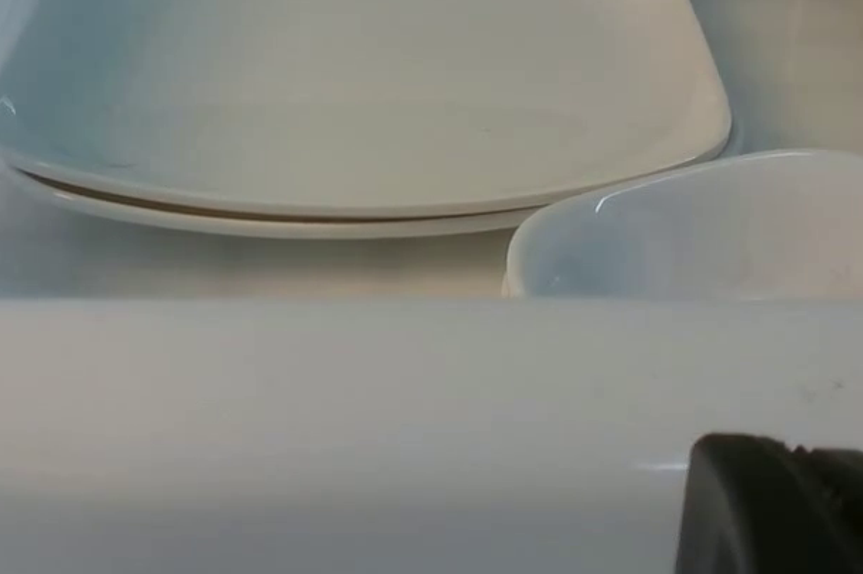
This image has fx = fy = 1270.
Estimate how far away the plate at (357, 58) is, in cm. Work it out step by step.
Real span ≈ 24.1 cm
Edge pixels: (9, 56), (708, 49)
Span in pixels = √((708 - 9)² + (56 - 49)²) = 699 px
Depth = focal length × real span / span in pixels = 1270 × 24.1 / 699 = 43.8 cm
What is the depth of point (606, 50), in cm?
46.7
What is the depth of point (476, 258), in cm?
37.9
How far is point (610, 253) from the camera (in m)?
0.30
